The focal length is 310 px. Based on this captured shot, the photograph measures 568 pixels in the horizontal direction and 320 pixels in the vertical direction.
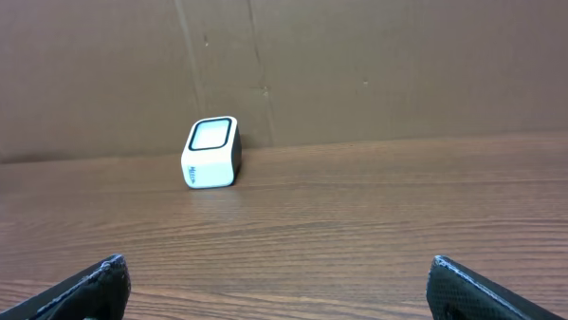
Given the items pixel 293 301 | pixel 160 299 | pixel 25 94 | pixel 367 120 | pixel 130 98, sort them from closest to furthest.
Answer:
pixel 293 301 → pixel 160 299 → pixel 367 120 → pixel 130 98 → pixel 25 94

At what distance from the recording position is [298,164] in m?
0.568

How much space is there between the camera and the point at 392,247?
351 mm

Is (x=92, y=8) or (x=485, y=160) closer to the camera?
(x=485, y=160)

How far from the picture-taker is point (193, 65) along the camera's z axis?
62.7cm

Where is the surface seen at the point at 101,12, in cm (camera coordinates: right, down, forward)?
(-37.3, -30.1, 61.4)

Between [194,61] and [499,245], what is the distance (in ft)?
1.914

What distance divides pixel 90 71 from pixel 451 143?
2.521ft

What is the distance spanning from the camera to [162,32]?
23.97 inches

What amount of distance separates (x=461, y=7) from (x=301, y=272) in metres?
0.486

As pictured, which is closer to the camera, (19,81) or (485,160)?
(485,160)

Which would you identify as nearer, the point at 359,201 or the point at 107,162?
the point at 359,201

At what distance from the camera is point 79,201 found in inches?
21.96

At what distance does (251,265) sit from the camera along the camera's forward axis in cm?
35.6

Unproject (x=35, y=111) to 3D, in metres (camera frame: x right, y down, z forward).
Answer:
(-0.633, -0.123, 0.760)

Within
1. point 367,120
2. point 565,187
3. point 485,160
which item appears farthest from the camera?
point 367,120

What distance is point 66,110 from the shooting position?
73.9cm

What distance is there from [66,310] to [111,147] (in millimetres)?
798

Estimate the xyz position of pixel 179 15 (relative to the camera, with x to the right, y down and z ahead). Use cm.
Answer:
(-20.3, -28.0, 58.8)

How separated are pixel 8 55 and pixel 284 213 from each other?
77.5cm

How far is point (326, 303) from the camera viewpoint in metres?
0.297

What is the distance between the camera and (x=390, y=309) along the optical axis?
28.2 cm

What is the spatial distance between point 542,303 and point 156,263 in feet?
1.303
